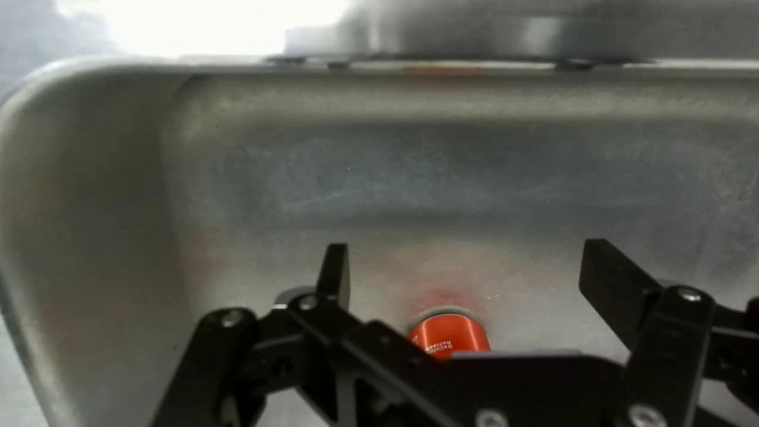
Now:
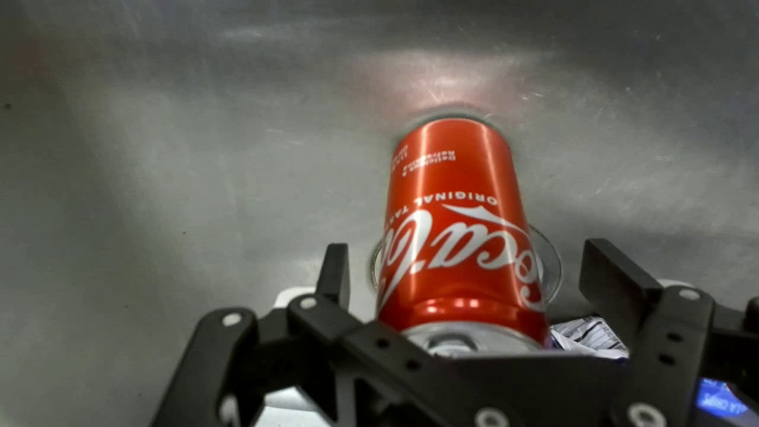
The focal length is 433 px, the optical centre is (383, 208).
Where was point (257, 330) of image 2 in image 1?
on the gripper
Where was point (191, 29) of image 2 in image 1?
[273, 276]
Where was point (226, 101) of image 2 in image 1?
hidden
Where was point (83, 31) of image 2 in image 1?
[208, 288]
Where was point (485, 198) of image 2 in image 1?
hidden
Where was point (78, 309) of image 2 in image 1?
out of view
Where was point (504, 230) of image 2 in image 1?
hidden
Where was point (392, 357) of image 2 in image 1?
on the gripper
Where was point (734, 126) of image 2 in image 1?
hidden
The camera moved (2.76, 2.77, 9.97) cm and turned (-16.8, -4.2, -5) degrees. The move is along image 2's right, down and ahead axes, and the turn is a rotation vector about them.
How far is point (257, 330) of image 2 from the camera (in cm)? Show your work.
In image 1: it moves with the camera, so can't triangulate
Depth ≈ 10.8 cm
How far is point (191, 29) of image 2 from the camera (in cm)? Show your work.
In image 1: (273, 276)
Lens distortion: small
Corrected for the turn = (273, 276) rotated by (16.8, 4.2, 5) degrees = (307, 140)
Parallax in x = 307 − 191 = 116 px
Pixels from centre = 307 − 383 = -76 px
Depth = (focal length × move right − pixels from centre × move ahead) ÷ parallax = (433 × 2.76 − (-76) × 9.97) ÷ 116 = (1195.08 − (-757.72)) ÷ 116 = 1952.8 ÷ 116 = 16.8 cm
